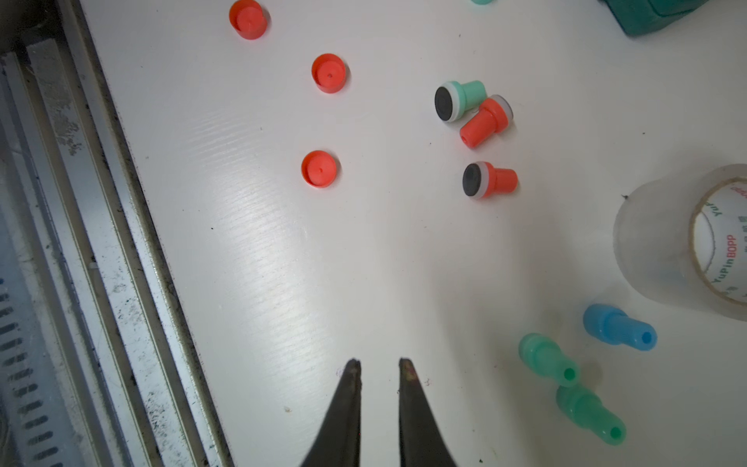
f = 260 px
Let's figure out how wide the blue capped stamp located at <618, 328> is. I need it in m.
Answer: About 0.024m.
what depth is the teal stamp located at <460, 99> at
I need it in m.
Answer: 0.193m, roughly.
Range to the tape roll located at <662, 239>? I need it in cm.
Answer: The depth is 18.0cm.
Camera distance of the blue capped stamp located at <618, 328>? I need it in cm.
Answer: 18.6cm from the camera.
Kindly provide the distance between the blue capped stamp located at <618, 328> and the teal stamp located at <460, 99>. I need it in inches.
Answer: Best guess: 7.5in.
